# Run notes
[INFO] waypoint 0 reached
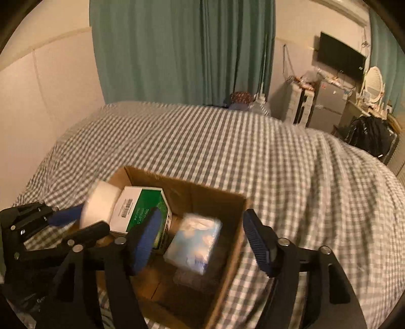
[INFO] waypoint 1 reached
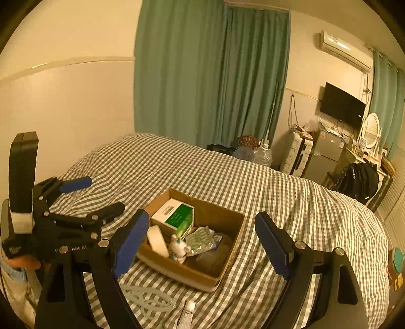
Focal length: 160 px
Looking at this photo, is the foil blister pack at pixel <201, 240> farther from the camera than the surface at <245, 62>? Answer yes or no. no
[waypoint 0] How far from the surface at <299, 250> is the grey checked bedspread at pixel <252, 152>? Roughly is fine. About 0.34 m, straight-line.
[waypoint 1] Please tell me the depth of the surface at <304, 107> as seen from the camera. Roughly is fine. Somewhere near 1.66 m.
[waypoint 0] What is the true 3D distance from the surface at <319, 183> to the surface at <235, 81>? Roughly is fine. 2.06 m or so.
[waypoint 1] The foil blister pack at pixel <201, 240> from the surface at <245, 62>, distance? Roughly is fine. approx 2.34 m
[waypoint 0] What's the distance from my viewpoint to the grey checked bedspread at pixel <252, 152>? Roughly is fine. 0.39 m from the camera.
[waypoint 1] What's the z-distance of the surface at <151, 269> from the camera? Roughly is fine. Somewhere near 0.30 m.
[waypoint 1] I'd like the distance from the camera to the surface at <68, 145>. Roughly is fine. It's roughly 0.52 m from the lens.
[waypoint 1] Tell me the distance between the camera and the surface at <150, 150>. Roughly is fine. About 0.72 m from the camera.
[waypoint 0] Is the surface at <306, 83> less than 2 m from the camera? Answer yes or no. yes
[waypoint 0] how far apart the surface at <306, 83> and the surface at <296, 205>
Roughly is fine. I get 1.76 m.
